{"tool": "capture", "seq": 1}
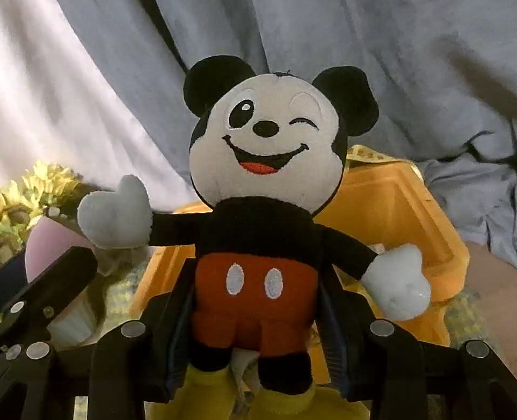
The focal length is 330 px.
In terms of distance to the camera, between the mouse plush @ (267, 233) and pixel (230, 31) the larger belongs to pixel (230, 31).
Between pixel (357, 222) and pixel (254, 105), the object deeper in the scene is pixel (357, 222).
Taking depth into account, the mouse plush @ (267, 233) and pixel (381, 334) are forty-seven millimetres apart.
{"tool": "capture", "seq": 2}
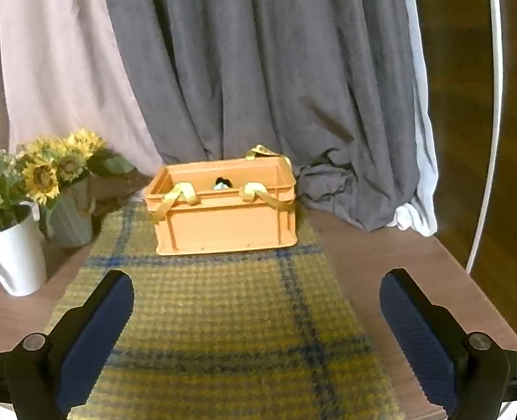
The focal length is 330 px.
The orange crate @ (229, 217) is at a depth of six hundred forty-three millimetres.
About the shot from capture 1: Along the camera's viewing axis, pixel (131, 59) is three hundred thirty-five millimetres out.
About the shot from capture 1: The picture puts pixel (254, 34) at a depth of three hundred thirty-six millimetres.
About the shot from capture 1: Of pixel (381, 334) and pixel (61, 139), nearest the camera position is pixel (381, 334).
